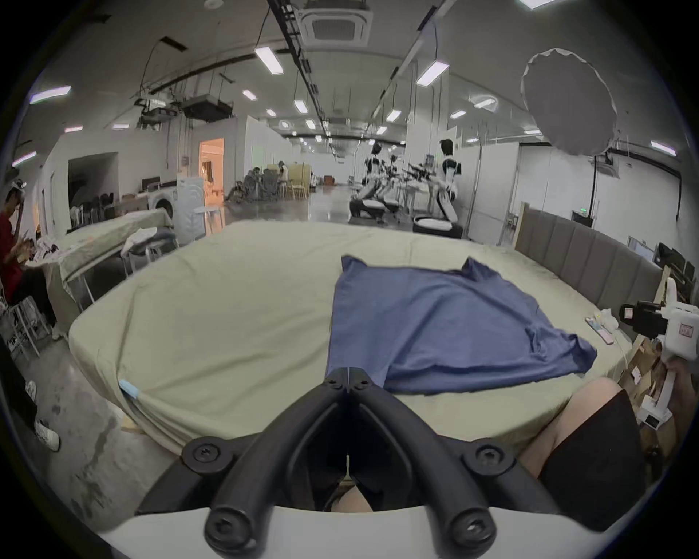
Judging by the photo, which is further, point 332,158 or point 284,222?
point 332,158

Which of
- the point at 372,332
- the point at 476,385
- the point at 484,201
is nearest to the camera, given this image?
the point at 476,385

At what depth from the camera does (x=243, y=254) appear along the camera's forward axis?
66.4 cm

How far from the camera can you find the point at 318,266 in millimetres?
617

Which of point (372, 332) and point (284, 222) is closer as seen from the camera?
point (372, 332)

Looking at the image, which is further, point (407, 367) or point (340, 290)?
point (340, 290)

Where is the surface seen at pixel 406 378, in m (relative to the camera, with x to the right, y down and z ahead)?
(0.082, 0.143, 0.273)

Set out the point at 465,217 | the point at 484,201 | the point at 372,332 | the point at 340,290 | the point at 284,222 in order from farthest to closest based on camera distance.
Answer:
the point at 465,217, the point at 484,201, the point at 284,222, the point at 340,290, the point at 372,332

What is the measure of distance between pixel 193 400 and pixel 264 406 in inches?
4.10

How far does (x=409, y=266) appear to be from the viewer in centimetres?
68.3

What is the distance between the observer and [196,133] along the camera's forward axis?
4.837 m

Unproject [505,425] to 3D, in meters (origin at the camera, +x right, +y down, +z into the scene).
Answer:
(0.220, 0.205, 0.189)

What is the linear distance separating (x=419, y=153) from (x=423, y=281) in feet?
20.960

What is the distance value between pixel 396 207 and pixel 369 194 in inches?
46.38

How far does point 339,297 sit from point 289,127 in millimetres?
9369

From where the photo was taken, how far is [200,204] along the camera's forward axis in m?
2.175

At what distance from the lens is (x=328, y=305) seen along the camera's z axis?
435mm

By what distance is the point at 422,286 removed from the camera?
55.3 centimetres

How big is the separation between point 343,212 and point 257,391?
4.879 metres

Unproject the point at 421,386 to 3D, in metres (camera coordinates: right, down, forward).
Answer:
(0.103, 0.152, 0.260)

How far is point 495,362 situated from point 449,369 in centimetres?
10.4

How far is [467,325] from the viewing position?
402 millimetres

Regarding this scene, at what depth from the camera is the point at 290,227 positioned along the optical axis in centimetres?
105.4
